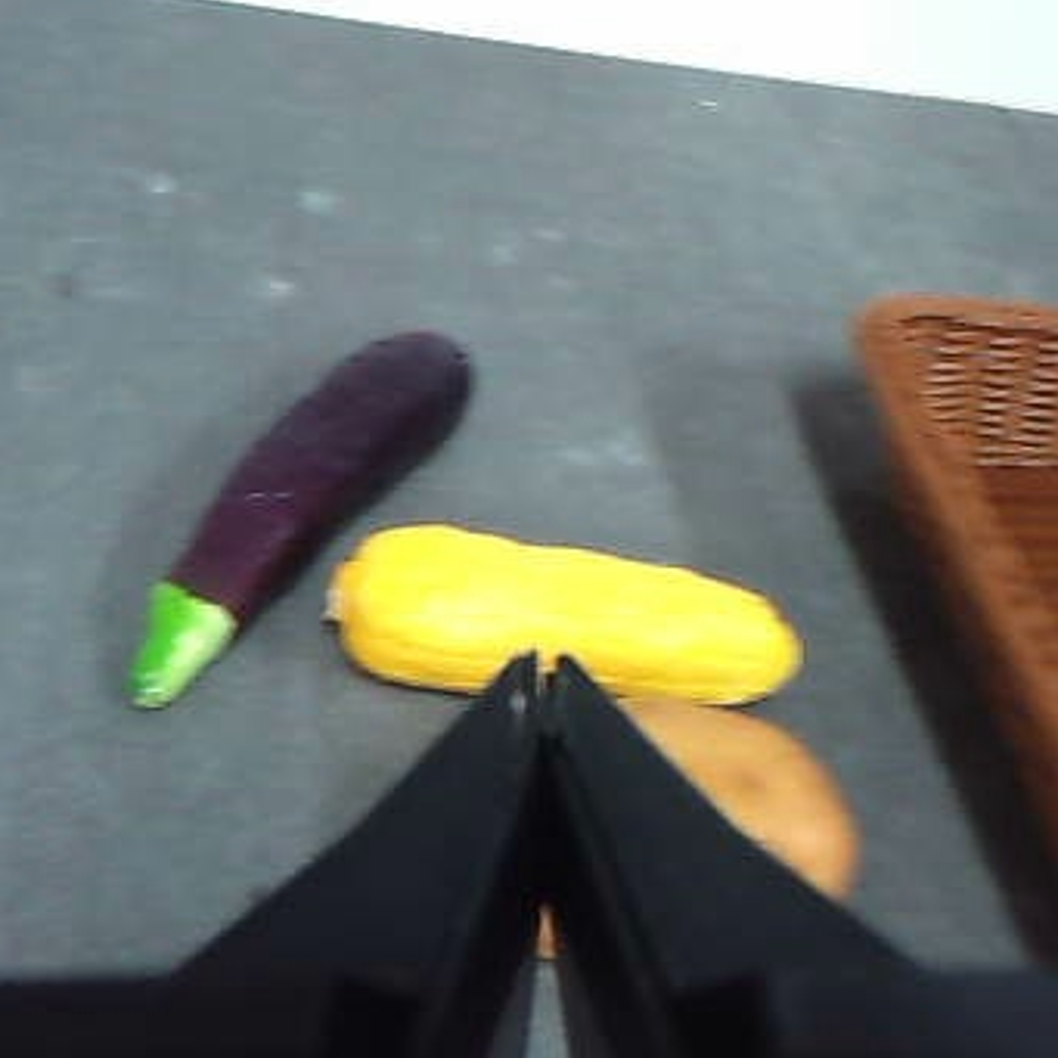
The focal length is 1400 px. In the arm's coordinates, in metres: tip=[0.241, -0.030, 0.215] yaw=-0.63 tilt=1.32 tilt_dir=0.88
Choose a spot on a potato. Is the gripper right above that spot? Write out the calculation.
Potato: pixel (764, 783)
Where the gripper would land: below the picture
Offset right in the picture ≈ 0.084 m
Offset up in the picture ≈ 0.126 m
Picture right, in the arm's axes = (cos(yaw), sin(yaw)) = (cos(-0.63), sin(-0.63)) = (0.808, -0.589)
Picture up, in the arm's axes = (-sin(yaw), cos(yaw)) = (0.589, 0.808)
Move = offset right · picture right + offset up · picture up = 0.084 · (0.808, -0.589) + 0.126 · (0.589, 0.808) = (0.142, 0.052) m
Target = tip + move = (0.241, -0.030) + (0.142, 0.052) = (0.383, 0.022) m
Distance to move = √(0.142² + 0.052²) = 0.151 m
Lined up (within 0.02 m)? 0.151 ≥ 0.02, so no
